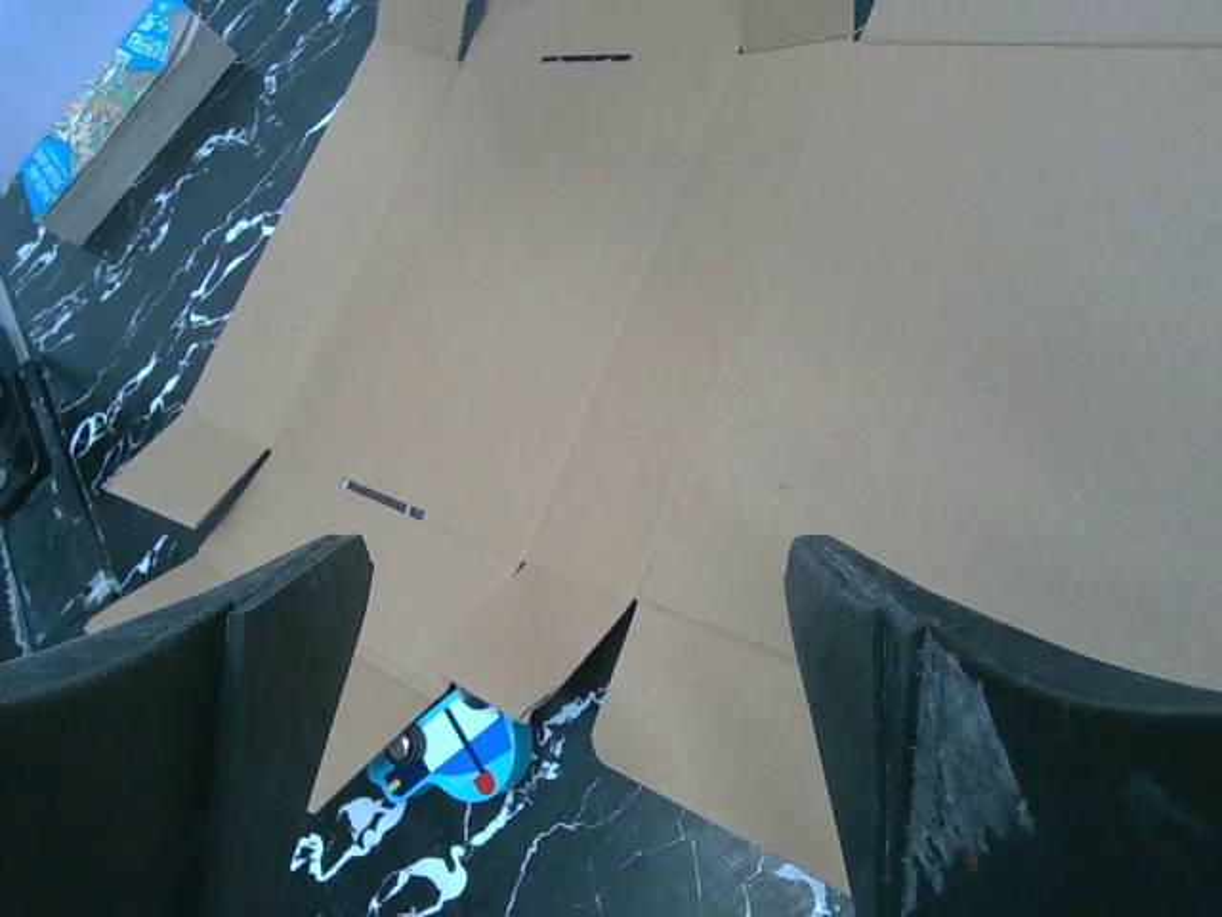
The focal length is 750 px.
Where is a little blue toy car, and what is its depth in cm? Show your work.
Pixel: (468, 749)
Opposite edges: (419, 719), (489, 797)
Apparent size = √((489 − 419)² + (797 − 719)²) = 105 px
True size ≈ 4.1 cm
Distance = focal length × true size ÷ apparent size = 750 × 4.1 ÷ 105 = 29.3 cm
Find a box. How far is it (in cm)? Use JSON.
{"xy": [172, 58], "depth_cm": 55.8}
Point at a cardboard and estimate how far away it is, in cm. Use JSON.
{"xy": [659, 306], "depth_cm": 32.7}
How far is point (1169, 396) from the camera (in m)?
0.233
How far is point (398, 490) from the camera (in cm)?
36.0
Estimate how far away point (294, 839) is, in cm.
11.2
